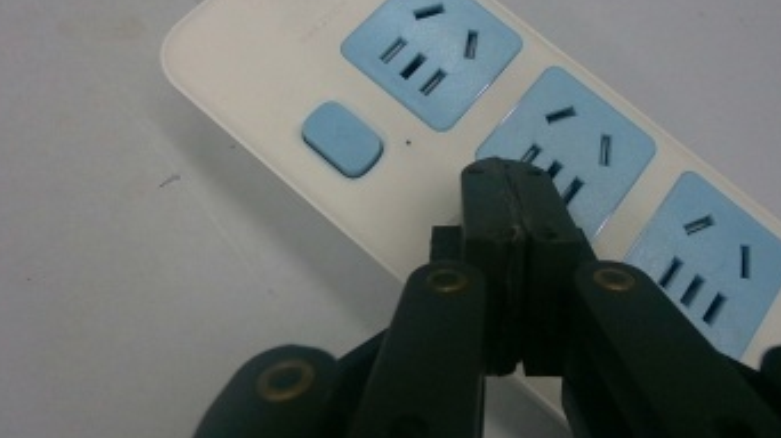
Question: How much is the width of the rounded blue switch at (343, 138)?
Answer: Around 1.2 centimetres, I'd say.

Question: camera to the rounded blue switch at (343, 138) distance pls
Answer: It's about 11.4 centimetres away.

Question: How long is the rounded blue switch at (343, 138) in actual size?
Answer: Around 1.9 centimetres, longest side.

